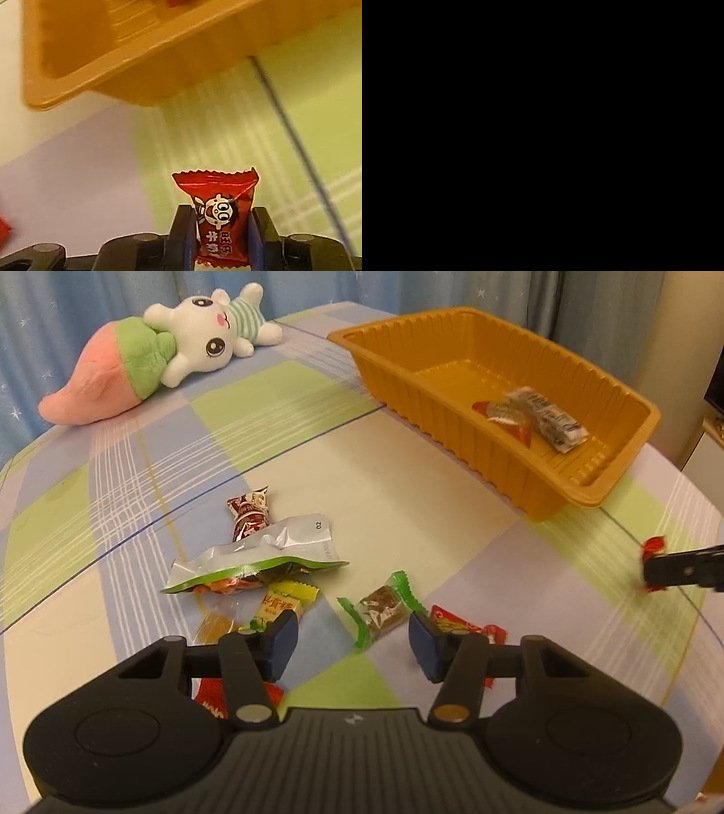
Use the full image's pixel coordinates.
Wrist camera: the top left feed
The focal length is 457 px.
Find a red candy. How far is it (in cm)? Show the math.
Pixel: (215, 210)
Edges: (215, 172), (218, 267)
Size in the image = √((218 − 215)² + (267 − 172)²) = 95 px
True size ≈ 3.1 cm
Distance = focal length × true size ÷ size in the image = 457 × 3.1 ÷ 95 = 14.9 cm
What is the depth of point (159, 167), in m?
0.218
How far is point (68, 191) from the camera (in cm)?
22.8
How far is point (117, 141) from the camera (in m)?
0.235
